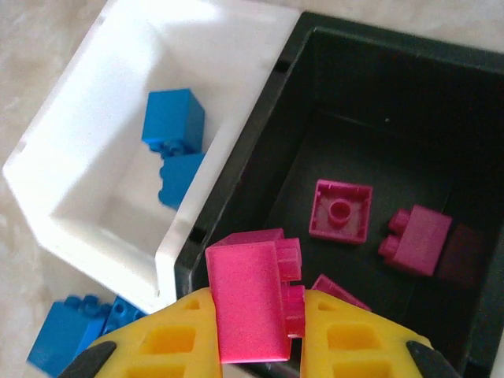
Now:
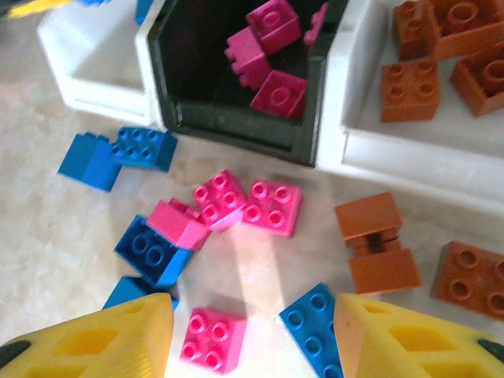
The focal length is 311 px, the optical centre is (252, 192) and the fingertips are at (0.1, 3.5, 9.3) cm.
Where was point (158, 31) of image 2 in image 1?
[195, 262]
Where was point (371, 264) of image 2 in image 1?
out of view
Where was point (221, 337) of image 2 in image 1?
out of view
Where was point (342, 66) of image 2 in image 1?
out of view
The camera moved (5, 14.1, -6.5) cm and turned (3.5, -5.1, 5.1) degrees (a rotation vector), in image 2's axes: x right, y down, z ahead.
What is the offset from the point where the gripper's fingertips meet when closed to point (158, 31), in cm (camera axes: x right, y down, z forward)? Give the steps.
Same point in image 1: (195, 262)
Lens distortion: small
With the camera's turn undone = (195, 262) rotated by (-3.5, 5.1, -5.1) degrees = (230, 285)
Disparity in y = 285 − 31 = 254 px
Pixels from centre = 285 − 192 = 93 px
Depth = (focal length × move down − pixels from centre × move ahead) / disparity = (311 × 14.1 − 93 × (-6.5)) / 254 = (4385.1 − (-604.5)) / 254 = 4989.6 / 254 = 19.6 cm
Right of the camera ≈ -6.0 cm
Down from the camera ≈ -10.3 cm
From the fingertips = (right, down, depth) − fingertips = (-6.0, -10.3, 19.6) − (0.1, 3.5, 9.3) = (-6.1, -13.8, 10.3) cm
Between the fingers? no
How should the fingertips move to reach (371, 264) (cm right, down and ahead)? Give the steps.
Same point in image 1: out of view, so can't triangulate
Depth by eye ≈ 16.0 cm
Right of the camera = (x − centre x) × depth / focal length = (371 − 252) × 16.0 / 311 = 6.1 cm
Down from the camera = (y − centre y) × depth / focal length = (264 − 192) × 16.0 / 311 = 3.7 cm
From the fingertips = (right, down, depth) − fingertips = (6.1, 3.7, 16.0) − (0.1, 3.5, 9.3) = (6.0, 0.2, 6.7) cm
Between the fingers? no
